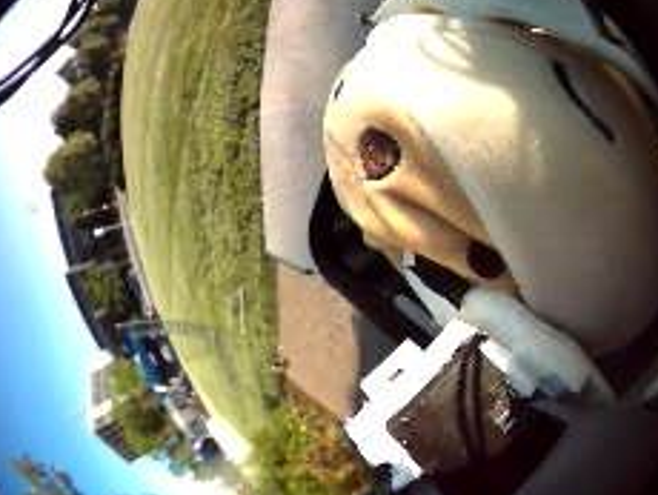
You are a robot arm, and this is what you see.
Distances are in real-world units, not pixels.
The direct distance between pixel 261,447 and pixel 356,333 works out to 1.46 m.
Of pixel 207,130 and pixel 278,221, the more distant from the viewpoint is pixel 207,130.
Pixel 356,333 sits 1.13 m from the camera.
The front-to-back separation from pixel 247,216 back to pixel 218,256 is 0.51 m.
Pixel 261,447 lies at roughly 1.35 m from the camera.
